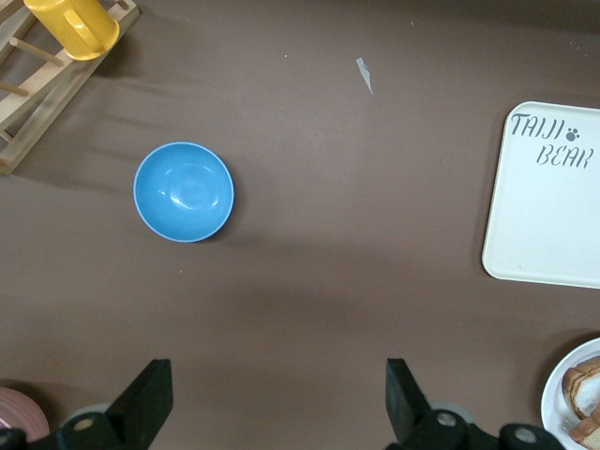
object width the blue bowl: 136 millimeters
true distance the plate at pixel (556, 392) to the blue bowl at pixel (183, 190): 662 millimeters
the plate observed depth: 576 millimeters
